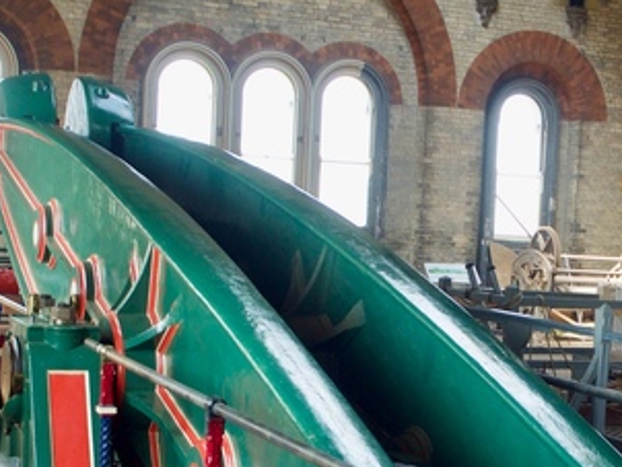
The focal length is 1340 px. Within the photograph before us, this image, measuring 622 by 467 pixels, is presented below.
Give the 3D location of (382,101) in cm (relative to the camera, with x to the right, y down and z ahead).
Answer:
(83, -150, 1561)

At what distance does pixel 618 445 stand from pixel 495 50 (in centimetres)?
1026

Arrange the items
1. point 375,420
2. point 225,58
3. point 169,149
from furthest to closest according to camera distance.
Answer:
point 225,58, point 169,149, point 375,420

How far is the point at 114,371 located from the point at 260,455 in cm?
115

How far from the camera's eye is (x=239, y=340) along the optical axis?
366 cm

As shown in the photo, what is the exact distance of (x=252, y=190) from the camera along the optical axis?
4.93 m

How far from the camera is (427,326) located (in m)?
3.86

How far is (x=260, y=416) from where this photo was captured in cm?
353

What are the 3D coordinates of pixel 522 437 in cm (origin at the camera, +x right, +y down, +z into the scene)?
(54, 52, 340)

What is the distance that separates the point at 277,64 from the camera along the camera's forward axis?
49.9 ft

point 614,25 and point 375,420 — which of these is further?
point 614,25

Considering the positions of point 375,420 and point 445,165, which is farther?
point 445,165

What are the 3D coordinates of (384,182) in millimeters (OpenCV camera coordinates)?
(845, -588, 15532)

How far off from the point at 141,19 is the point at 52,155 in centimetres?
941

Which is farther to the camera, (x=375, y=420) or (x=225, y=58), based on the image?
(x=225, y=58)

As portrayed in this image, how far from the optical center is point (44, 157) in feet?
17.9

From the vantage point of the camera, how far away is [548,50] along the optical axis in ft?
52.5

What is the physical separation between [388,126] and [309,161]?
3.35 feet

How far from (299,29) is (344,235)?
35.9ft

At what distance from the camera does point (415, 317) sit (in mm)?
3911

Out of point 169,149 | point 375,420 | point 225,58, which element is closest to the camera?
point 375,420

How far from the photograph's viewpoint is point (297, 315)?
449cm

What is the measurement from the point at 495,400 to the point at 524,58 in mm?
12775
